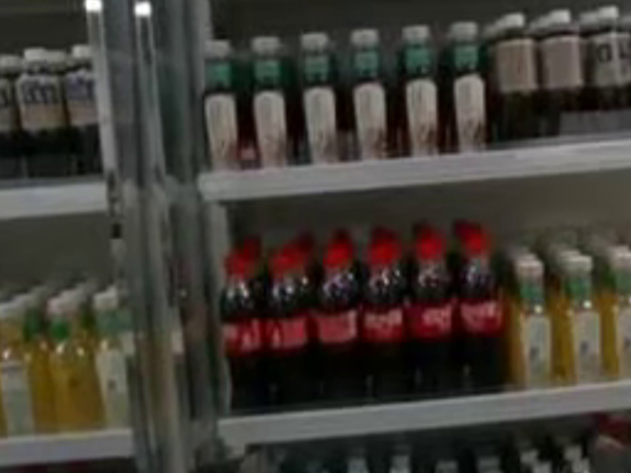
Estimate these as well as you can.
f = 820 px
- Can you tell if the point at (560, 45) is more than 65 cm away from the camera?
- Yes.
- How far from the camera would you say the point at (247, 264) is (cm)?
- Roughly 123.0 cm.
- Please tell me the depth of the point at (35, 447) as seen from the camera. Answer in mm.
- Roughly 1214 mm.
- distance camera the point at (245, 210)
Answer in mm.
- Roughly 1519 mm.
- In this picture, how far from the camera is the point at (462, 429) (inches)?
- Roughly 54.8 in.
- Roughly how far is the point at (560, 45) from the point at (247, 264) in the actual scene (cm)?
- Roughly 56.6 cm.
